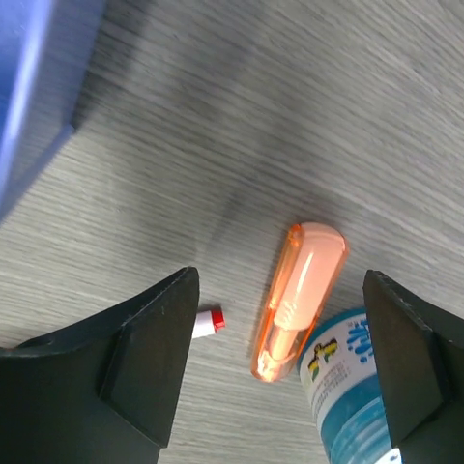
The distance from the camera to the round blue-lidded pot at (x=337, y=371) comes out to 17 cm.
The side of the gripper that the round blue-lidded pot is on is the right.
